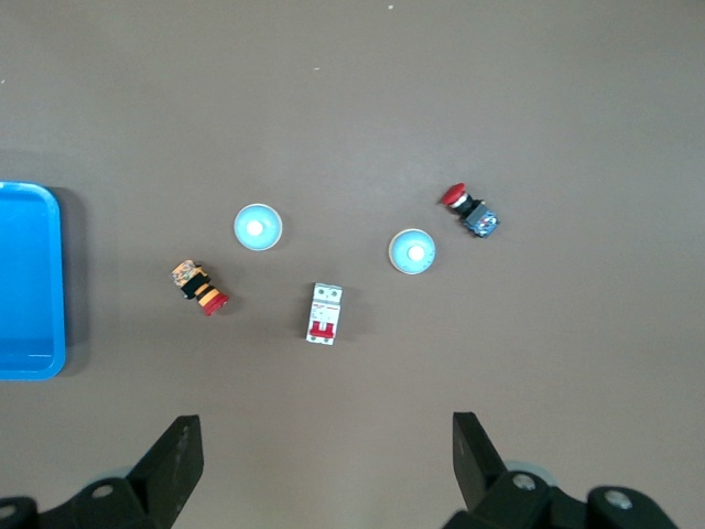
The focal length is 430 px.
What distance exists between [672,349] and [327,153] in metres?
0.596

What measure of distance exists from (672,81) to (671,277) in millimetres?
280

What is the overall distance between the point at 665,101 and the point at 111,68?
2.485ft

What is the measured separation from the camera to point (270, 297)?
60.1 cm

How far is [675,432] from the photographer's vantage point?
66.2 centimetres

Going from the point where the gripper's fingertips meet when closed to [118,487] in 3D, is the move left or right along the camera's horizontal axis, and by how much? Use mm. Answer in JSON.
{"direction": "left", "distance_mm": 48}

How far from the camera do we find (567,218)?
610 millimetres

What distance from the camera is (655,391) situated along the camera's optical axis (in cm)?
65.2

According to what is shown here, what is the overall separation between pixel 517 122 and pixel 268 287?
0.416m

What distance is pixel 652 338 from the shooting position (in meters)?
0.641

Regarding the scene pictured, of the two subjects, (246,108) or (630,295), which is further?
(630,295)

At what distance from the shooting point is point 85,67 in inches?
21.58

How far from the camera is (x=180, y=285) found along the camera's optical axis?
0.564m

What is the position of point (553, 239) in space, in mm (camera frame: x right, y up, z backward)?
(286, 38, -613)

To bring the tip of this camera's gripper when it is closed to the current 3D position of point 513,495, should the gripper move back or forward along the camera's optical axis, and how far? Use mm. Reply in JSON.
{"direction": "back", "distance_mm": 64}

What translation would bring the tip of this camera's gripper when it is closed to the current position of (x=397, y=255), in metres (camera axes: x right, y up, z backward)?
(0.068, 0.075, -0.417)

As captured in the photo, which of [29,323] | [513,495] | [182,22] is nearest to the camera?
[513,495]

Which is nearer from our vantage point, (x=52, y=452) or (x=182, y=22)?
(x=182, y=22)

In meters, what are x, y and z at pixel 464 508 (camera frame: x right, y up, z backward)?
(0.170, -0.377, -0.658)

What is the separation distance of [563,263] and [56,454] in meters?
0.787

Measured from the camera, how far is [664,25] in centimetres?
58.2

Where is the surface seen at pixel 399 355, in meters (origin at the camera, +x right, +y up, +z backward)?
(0.064, -0.130, -0.623)

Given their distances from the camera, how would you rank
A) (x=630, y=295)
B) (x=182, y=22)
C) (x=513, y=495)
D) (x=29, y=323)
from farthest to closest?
(x=630, y=295) → (x=29, y=323) → (x=182, y=22) → (x=513, y=495)

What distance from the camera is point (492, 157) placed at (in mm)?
594

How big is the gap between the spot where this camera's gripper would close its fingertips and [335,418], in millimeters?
494

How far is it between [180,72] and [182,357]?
389mm

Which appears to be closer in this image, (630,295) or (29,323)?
(29,323)
